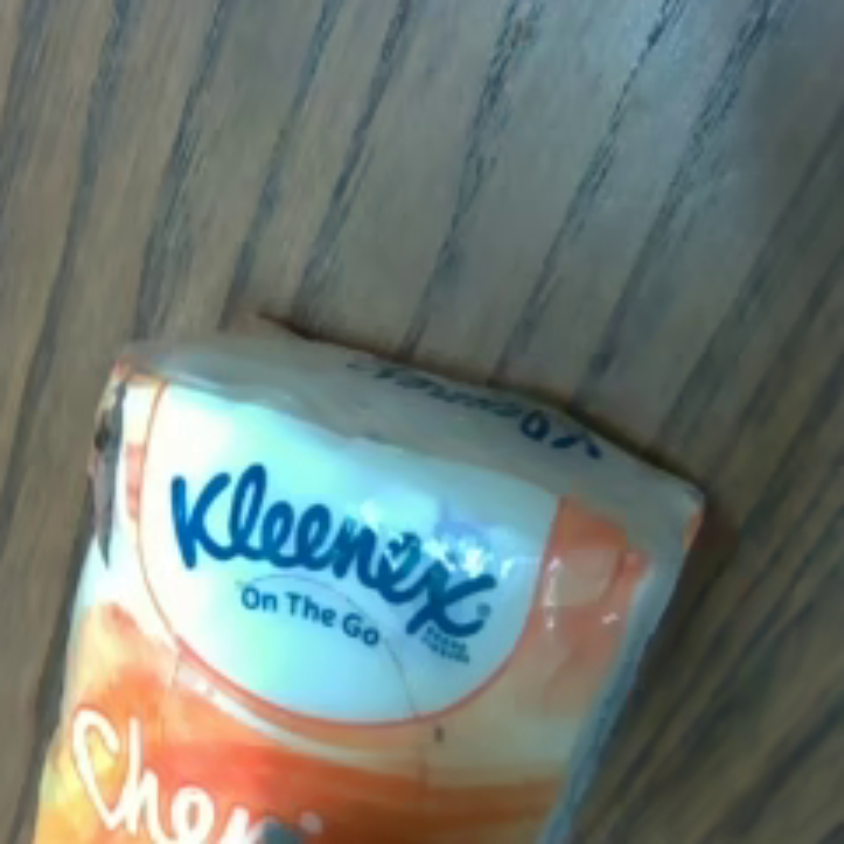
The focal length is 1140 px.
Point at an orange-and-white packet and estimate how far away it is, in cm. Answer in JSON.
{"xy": [383, 558], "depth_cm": 9.4}
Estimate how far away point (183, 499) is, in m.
0.099
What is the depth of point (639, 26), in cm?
9.8
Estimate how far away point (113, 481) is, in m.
0.102
